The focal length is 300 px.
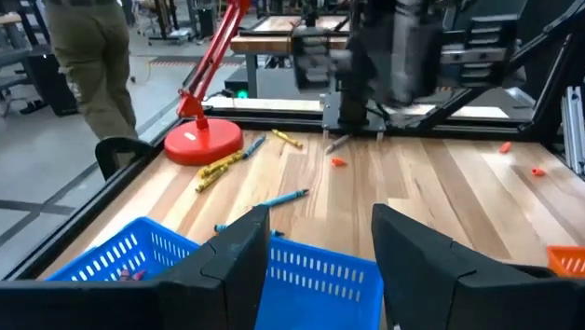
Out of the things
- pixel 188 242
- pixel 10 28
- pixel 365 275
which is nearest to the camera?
pixel 365 275

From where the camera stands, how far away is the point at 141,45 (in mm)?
5305

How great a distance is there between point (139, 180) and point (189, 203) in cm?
12.0

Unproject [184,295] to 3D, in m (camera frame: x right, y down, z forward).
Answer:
(-0.015, 0.018, 0.041)

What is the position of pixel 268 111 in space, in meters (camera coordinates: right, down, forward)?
(-0.054, -0.121, 0.687)

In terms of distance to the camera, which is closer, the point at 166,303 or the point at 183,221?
the point at 166,303

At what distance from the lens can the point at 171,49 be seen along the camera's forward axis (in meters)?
5.21

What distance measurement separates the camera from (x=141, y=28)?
18.340 feet

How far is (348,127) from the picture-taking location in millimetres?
610

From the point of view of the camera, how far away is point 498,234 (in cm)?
38.1

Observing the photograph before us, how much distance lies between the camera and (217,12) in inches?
216.96

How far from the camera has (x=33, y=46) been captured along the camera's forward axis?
10.737ft

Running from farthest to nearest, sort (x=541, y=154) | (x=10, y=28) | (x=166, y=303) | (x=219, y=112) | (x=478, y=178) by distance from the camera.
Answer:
1. (x=10, y=28)
2. (x=219, y=112)
3. (x=541, y=154)
4. (x=478, y=178)
5. (x=166, y=303)

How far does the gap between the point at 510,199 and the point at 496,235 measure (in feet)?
0.30

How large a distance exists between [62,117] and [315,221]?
135.63 inches

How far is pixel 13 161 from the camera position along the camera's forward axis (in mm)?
2260

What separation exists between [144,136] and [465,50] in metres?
2.70

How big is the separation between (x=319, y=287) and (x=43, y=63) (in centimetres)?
352.3

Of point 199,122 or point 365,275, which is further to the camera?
point 199,122

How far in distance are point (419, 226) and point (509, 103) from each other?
3.11m

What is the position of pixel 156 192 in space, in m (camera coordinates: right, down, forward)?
(-0.212, 0.043, 0.471)

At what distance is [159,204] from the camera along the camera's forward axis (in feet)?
1.46

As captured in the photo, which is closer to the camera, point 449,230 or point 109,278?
point 109,278
